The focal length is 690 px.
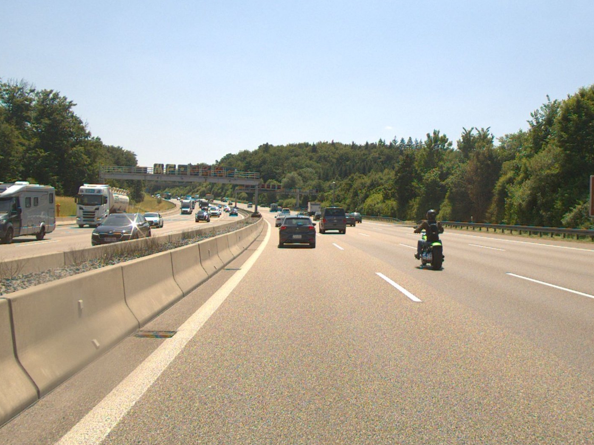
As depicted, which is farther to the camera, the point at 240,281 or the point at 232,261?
the point at 232,261

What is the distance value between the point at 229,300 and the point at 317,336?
3.77 meters

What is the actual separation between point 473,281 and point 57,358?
1095cm

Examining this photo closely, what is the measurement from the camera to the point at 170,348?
7848mm

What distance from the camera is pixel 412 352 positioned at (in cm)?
764

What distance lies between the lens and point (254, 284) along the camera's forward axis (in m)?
14.8

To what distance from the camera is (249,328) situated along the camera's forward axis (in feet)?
30.1

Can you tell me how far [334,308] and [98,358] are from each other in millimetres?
4652

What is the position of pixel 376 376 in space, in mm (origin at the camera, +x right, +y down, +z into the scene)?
(757, 1390, 6495)

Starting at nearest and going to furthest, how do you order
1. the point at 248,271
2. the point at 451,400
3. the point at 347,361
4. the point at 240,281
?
the point at 451,400 → the point at 347,361 → the point at 240,281 → the point at 248,271

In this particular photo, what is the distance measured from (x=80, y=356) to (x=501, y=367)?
4.19 metres

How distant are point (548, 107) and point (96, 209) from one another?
5082 centimetres

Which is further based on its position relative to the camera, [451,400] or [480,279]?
[480,279]

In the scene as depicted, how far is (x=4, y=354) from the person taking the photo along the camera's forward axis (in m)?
5.41

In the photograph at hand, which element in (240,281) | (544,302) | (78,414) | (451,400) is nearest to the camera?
(78,414)

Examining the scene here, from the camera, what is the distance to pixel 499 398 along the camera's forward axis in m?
5.78

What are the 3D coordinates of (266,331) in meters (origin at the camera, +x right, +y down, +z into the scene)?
(-0.39, 1.34, 8.89)

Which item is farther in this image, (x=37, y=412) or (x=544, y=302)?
(x=544, y=302)

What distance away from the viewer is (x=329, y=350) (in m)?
7.82

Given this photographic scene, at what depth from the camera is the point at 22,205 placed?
36.1m

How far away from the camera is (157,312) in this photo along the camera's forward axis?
1018 centimetres

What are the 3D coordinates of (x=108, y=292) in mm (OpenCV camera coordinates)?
(-2269, 798, 8347)

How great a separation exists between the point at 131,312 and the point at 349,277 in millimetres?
8200
